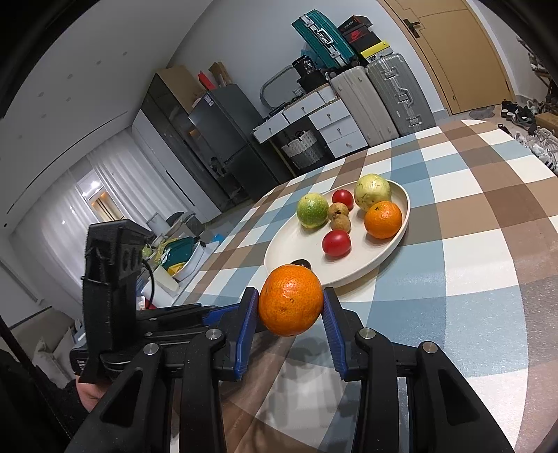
Operator: Depth of pixel <174, 136> from the viewer (m)? Answer in a sentence.
Robot: Pixel <174, 136> sits about 2.48 m away.
Operator: distance from camera to pixel <258, 141> (m)? Tell me briefly.
Robot: Maybe 2.07 m.
Operator: Work out how far pixel <442, 193> is from the camera's viewpoint. I need it in m. Tell me briefly.
Robot: About 0.21 m.
Operator: Report the depth value at pixel <287, 138>. I need it in m. Answer in a sentence.
Robot: It's 2.22 m away.
Operator: Who's farther from the camera here, pixel <239, 412> or pixel <108, 199>? Answer in a sentence.
Robot: My answer is pixel <108, 199>.
Operator: Distance of pixel <259, 70> from camera < 3.2 m? True or false?
Robot: True
